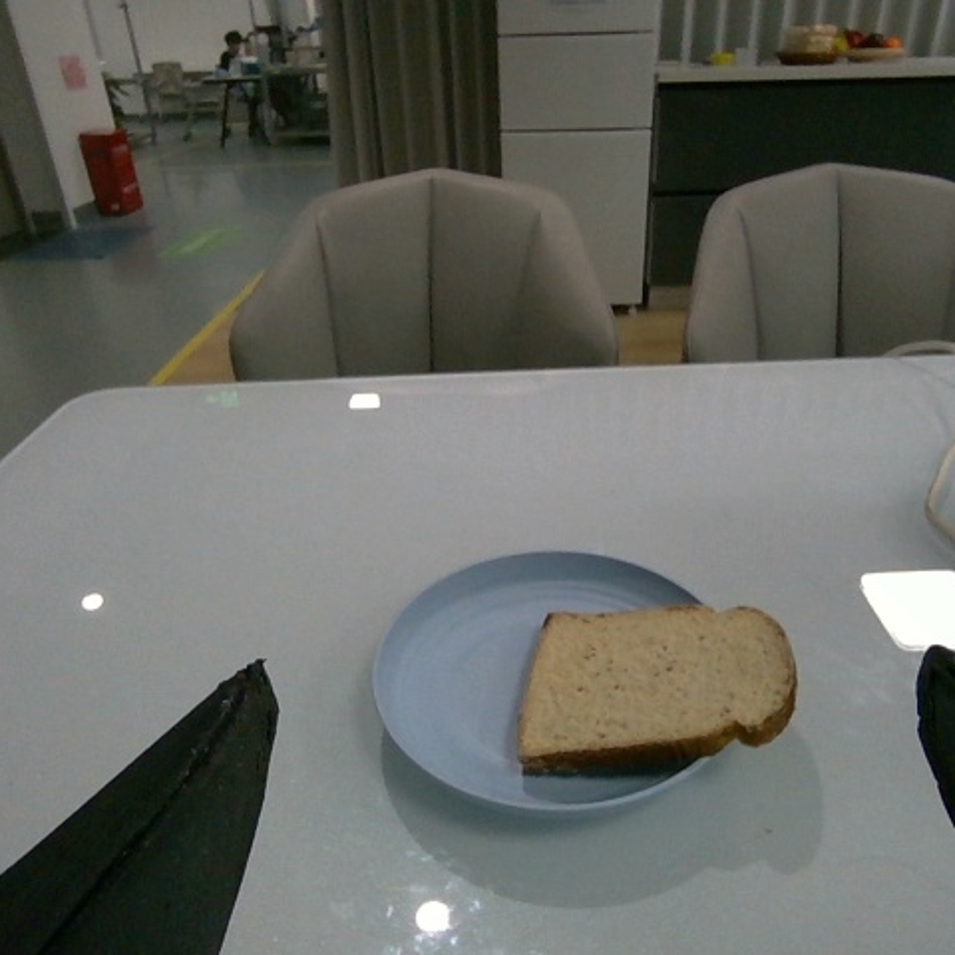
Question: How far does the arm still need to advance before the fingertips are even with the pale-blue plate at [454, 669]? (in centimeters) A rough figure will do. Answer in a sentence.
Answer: The remaining forward travel before the fingers are even with the pale-blue plate at [454, 669] is 27 cm.

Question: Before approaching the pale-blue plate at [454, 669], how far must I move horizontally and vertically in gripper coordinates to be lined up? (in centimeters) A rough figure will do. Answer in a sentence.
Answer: To center the pale-blue plate at [454, 669] on the tool axis, the gripper moves 4 cm left and 25 cm down.

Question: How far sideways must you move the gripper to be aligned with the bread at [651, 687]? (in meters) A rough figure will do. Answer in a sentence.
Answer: Laterally, the bread at [651, 687] lies away from the gripper tips by 0.07 m right.

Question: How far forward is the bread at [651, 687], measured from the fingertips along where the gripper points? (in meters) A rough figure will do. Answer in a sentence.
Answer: To be level with the bread at [651, 687], the gripper must still advance 0.22 m.

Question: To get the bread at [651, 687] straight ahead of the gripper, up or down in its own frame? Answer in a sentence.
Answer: To aim directly at the bread at [651, 687], the end effector must shift, in its own frame, down.

